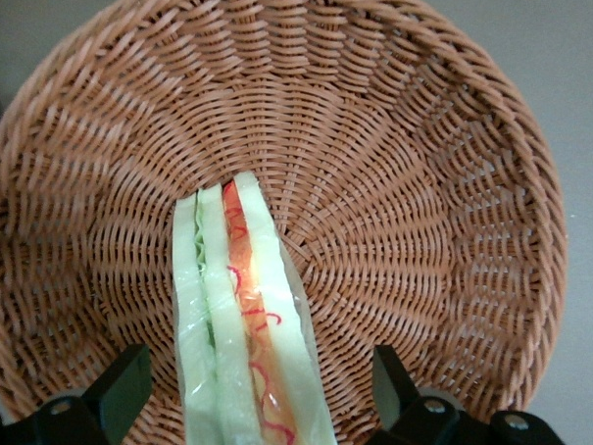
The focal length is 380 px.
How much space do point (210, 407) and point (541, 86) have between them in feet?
0.88

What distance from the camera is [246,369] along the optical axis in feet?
0.45

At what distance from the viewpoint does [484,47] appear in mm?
243

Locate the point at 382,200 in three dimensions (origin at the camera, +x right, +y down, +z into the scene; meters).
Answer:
(0.050, -0.013, 0.221)

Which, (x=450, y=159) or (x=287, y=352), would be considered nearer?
(x=287, y=352)

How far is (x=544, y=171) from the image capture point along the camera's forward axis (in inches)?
7.34

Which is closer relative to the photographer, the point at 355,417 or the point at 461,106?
the point at 461,106

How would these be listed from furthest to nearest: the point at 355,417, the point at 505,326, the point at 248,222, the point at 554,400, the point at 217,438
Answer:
the point at 554,400
the point at 355,417
the point at 505,326
the point at 248,222
the point at 217,438

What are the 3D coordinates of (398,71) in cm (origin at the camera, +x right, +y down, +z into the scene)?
(5.4, -8.0, 20.3)

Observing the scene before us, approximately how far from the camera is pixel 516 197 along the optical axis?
0.638 feet

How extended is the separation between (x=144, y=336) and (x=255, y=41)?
0.18m

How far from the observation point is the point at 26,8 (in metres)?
0.22

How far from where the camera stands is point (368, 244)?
0.22 m

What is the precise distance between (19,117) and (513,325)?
0.26m

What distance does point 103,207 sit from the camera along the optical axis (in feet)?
0.72

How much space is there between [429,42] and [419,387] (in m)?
0.19

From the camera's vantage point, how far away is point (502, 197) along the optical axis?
201 millimetres

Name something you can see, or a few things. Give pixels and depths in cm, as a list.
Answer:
- sandwich [241,324]: 14.7 cm
- basket [419,186]: 22.4 cm
